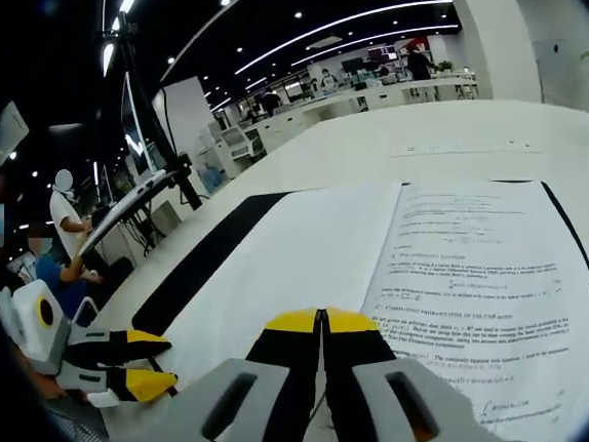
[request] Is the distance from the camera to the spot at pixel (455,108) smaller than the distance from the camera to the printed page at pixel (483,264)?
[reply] no
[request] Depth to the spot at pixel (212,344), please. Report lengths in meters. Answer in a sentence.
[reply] Relative to the camera, the spot at pixel (212,344) sits at a depth of 0.151 metres.
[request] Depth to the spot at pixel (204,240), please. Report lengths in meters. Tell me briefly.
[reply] The depth of the spot at pixel (204,240) is 0.338 metres.
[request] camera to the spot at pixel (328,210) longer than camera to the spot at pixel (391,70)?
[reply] no
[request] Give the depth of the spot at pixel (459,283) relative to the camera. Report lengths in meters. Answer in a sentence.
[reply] The range from the camera to the spot at pixel (459,283) is 0.103 metres.
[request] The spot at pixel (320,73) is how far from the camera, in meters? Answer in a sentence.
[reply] The distance between the lens and the spot at pixel (320,73) is 4.747 metres.
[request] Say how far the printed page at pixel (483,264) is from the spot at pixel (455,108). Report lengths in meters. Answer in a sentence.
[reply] The Euclidean distance from the printed page at pixel (483,264) to the spot at pixel (455,108) measures 0.668 metres.
